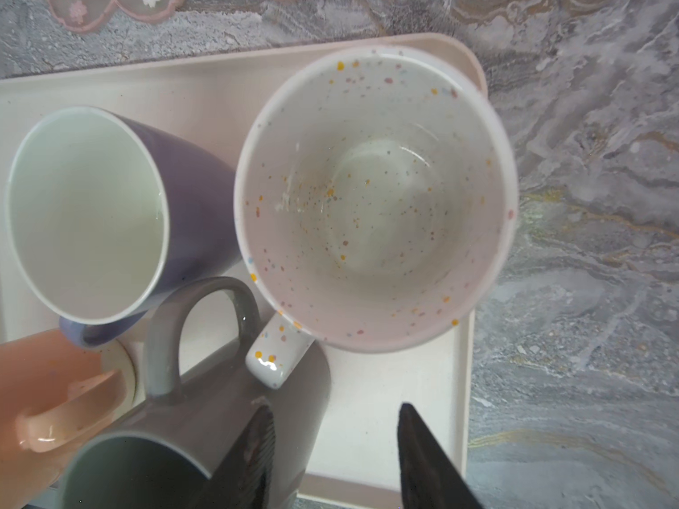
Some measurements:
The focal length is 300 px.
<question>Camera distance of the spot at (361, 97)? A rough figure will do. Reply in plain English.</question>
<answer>It's 113 mm away.</answer>
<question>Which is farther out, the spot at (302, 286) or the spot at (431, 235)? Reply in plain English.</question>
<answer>Farther: the spot at (431, 235)</answer>
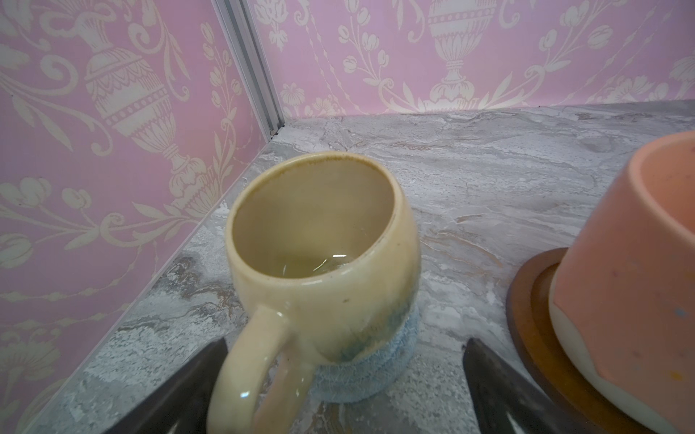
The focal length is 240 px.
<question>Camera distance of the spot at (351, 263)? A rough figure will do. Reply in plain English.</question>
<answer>It's 90 mm away.</answer>
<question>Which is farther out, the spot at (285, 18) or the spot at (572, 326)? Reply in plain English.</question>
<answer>Farther: the spot at (285, 18)</answer>
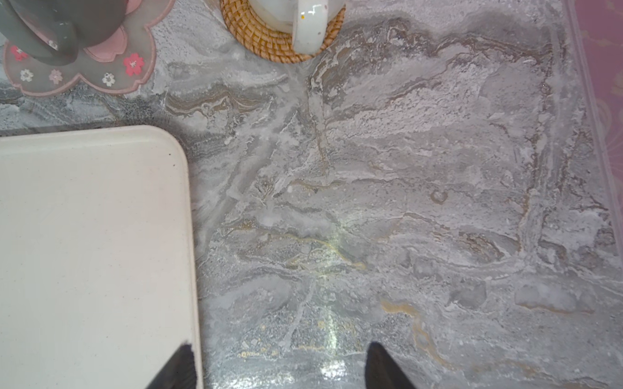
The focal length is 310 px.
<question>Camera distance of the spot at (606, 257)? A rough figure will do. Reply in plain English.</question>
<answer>It's 292 mm away.</answer>
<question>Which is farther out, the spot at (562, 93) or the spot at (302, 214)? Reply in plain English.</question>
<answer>Farther: the spot at (562, 93)</answer>
